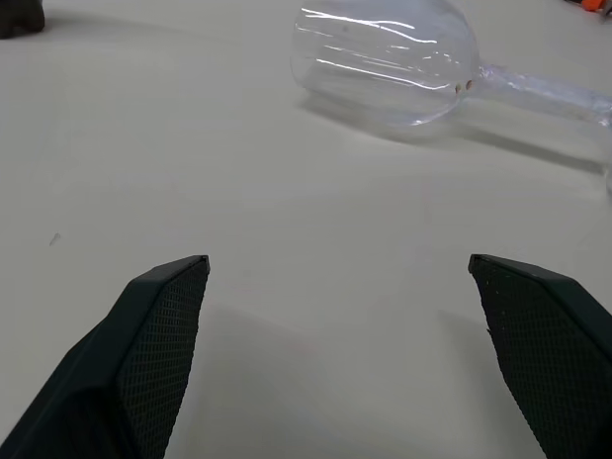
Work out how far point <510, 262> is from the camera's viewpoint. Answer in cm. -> Estimated at 9.1 centimetres.
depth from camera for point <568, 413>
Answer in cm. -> Approximately 6.6 centimetres.
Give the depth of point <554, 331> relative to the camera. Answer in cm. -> It's about 7.0 centimetres away.
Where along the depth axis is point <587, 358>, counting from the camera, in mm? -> 62 millimetres, roughly.
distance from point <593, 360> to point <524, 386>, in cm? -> About 2.1 centimetres, straight-line.
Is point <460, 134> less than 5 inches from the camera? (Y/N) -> N
